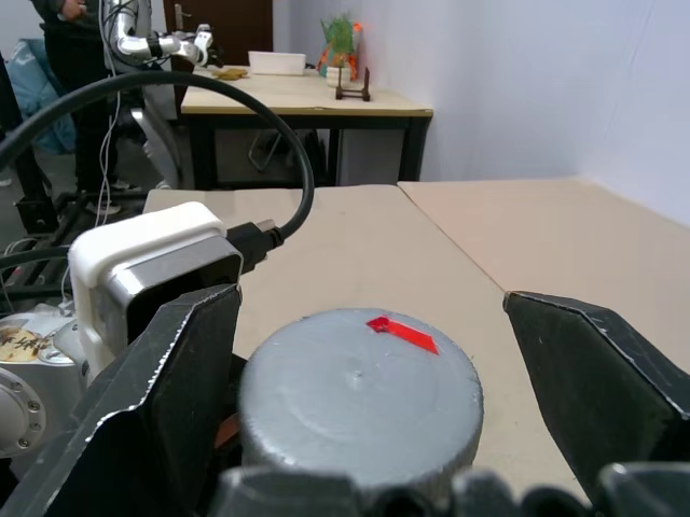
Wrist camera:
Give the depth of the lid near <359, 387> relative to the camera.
7.6cm
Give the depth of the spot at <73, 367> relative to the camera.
18.3cm
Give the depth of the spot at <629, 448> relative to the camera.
6.4cm
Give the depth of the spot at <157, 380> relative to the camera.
6.1cm
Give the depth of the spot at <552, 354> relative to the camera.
8.3cm
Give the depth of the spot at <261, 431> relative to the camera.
6.8cm
